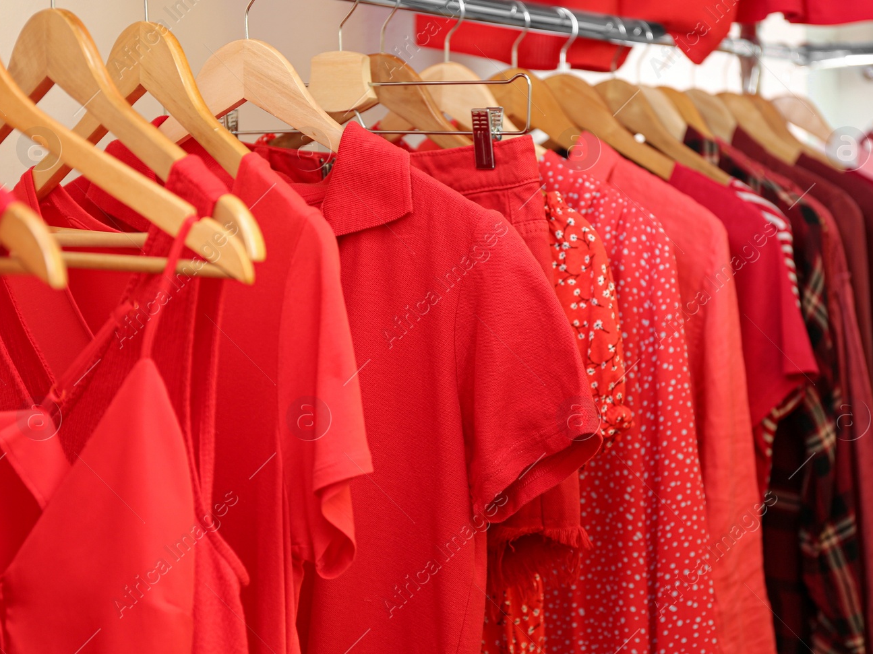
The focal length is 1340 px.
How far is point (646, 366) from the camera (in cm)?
108.5
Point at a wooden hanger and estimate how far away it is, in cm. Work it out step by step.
Position in the image: (178, 98)
Endpoints: (75, 17), (263, 260)
Apparent size = √((263 − 75)² + (260 − 17)²) = 307 px
Physical size ≈ 19.8 cm
Distance from the camera = focal length × physical size ÷ apparent size = 1340 × 19.8 ÷ 307 = 86.4 cm
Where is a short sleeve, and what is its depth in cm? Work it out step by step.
Position in the image: (319, 400)
Endpoints: (312, 215), (328, 578)
Apparent size = √((328 − 312)² + (578 − 215)²) = 363 px
Physical size ≈ 21.8 cm
Distance from the camera = focal length × physical size ÷ apparent size = 1340 × 21.8 ÷ 363 = 80.5 cm
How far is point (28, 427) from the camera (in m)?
0.734
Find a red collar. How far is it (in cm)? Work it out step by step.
Position in the image: (351, 180)
Endpoints: (254, 149), (412, 195)
Apparent size = √((412 − 254)² + (195 − 149)²) = 165 px
Physical size ≈ 11.8 cm
Distance from the camera = focal length × physical size ÷ apparent size = 1340 × 11.8 ÷ 165 = 95.8 cm
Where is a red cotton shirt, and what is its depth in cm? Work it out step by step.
Position in the image: (756, 293)
Endpoints: (714, 181), (786, 399)
Apparent size = √((786 − 714)² + (399 − 181)²) = 230 px
Physical size ≈ 20.0 cm
Distance from the camera = focal length × physical size ÷ apparent size = 1340 × 20.0 ÷ 230 = 116.5 cm
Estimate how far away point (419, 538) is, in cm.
96.6
